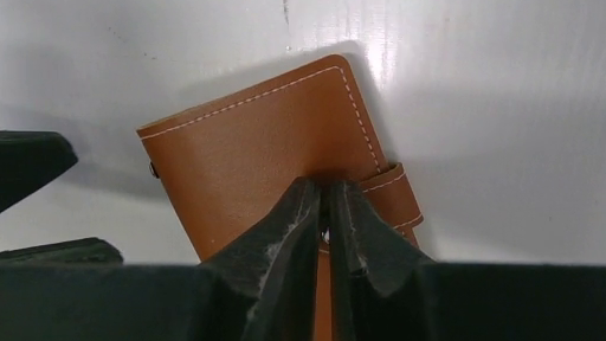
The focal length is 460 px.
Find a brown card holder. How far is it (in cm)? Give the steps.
Pixel: (226, 154)
Opposite edges: (182, 222), (380, 147)
Size in pixels = sqrt((380 - 182)^2 + (222 - 147)^2) = 212 px
Real size ≈ 7.5 cm
Depth = focal length * real size / size in pixels = 460 * 7.5 / 212 = 16.3 cm
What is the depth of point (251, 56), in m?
0.162
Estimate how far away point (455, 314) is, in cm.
3.0
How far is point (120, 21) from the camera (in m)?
0.174
